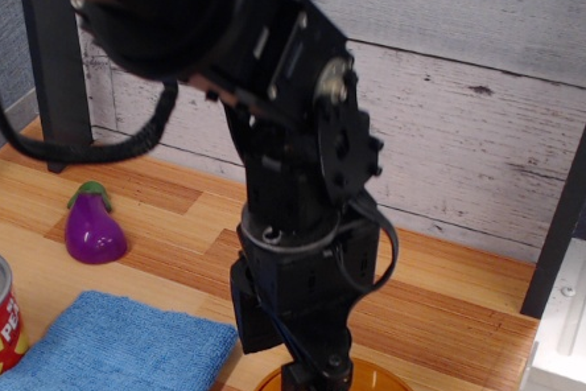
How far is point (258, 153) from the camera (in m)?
0.298
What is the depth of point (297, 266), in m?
0.327
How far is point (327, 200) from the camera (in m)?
0.307
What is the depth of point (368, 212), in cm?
32.8
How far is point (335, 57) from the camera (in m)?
0.262
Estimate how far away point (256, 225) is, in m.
0.321
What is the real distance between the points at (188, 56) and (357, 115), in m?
0.096
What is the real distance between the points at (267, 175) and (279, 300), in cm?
6.1
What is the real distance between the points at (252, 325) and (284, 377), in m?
0.058
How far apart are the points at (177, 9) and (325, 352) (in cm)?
17.3
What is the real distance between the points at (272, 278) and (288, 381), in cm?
4.7
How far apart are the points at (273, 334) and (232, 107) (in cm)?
15.4
